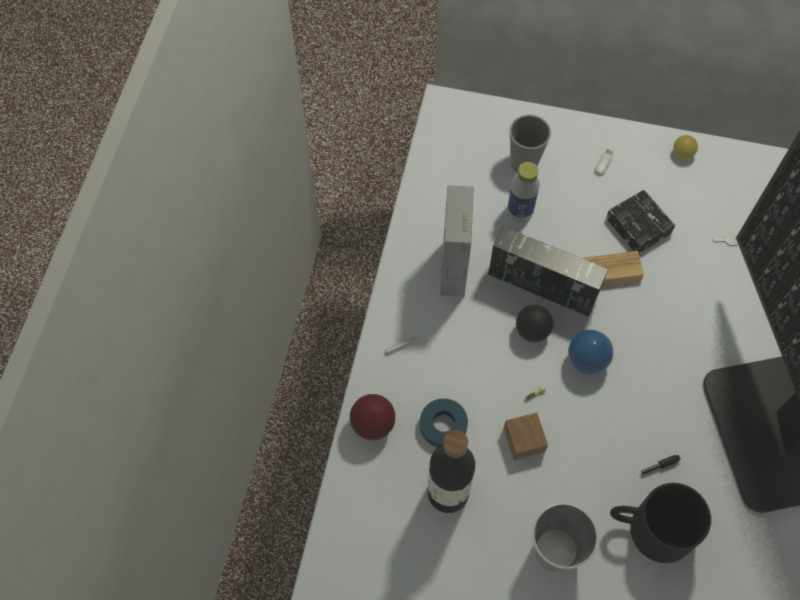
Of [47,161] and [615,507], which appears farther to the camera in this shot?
[47,161]

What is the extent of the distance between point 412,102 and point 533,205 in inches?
39.90

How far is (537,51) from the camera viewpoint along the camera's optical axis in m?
1.848

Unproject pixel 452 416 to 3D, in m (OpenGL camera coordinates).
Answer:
(0.077, -0.170, -1.504)

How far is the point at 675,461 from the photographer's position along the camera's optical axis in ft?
4.842

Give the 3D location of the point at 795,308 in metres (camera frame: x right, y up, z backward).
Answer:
(0.527, -0.011, -1.370)

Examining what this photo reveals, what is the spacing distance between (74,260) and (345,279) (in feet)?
4.274

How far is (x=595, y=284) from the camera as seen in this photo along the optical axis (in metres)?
1.506

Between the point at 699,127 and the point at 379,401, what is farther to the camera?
the point at 699,127

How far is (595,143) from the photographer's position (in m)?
1.727

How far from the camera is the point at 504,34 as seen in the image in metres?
1.827

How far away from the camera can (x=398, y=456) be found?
4.890ft

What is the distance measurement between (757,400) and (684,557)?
0.263 m

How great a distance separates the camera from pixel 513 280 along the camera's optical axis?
1.597 m

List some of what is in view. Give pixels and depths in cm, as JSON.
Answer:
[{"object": "box", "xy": [640, 221], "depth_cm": 162.9}, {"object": "mug", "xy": [668, 522], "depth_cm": 144.4}]

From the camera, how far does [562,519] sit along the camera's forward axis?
140.8 cm

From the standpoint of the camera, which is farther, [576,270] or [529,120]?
[529,120]

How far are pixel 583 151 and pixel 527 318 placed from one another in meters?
0.356
